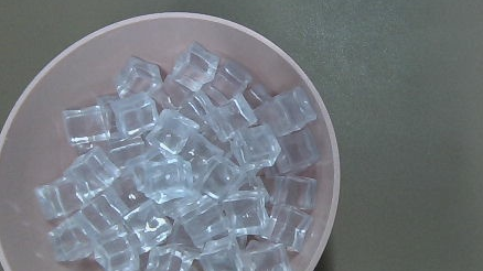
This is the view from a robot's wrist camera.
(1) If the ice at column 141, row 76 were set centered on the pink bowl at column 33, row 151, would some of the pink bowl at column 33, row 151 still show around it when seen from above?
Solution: yes
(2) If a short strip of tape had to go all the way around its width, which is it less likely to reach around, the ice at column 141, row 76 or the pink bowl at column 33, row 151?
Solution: the pink bowl
